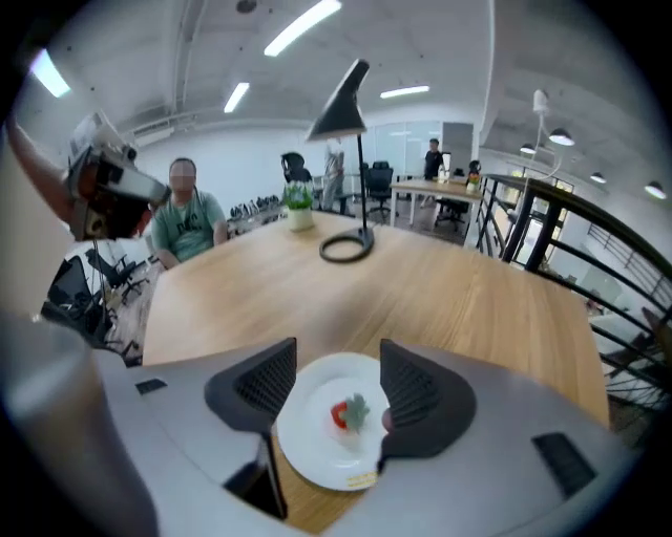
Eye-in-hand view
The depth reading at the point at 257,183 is 4.435 m.
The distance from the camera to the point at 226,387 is 0.041 m.
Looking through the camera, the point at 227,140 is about 3.322 m away.
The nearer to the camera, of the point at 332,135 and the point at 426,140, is the point at 332,135.
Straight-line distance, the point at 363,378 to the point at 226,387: 0.175 m.
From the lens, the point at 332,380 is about 0.171 m away.
